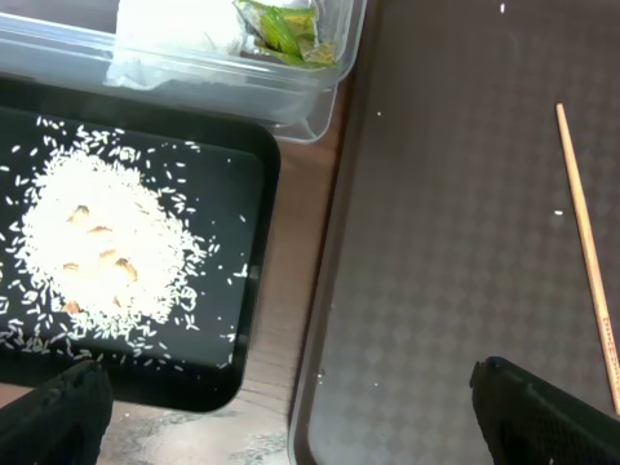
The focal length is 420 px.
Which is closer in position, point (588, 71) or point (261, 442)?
point (261, 442)

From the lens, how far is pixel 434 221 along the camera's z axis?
32.2 cm

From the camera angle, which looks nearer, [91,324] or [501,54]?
[91,324]

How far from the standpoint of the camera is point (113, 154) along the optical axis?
0.977 ft

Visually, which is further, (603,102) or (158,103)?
(603,102)

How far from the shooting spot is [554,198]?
334mm

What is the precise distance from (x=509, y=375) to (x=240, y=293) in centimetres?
23.7

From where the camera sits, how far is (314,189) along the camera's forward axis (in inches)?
12.37

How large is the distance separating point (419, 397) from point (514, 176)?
0.183 meters

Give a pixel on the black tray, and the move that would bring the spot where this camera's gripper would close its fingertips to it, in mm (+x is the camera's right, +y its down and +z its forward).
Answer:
(221, 168), offset (-60, -81, 212)

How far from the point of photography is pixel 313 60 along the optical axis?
211 mm

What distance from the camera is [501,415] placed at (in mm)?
81

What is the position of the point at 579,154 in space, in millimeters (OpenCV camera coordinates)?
(212, -62, 340)

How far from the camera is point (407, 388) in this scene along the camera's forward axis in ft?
1.016

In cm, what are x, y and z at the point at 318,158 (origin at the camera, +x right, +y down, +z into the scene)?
(0.6, -5.6, 31.6)

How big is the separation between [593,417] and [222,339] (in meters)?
0.259

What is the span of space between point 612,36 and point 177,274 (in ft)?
1.292

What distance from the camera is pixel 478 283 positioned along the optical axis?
322mm
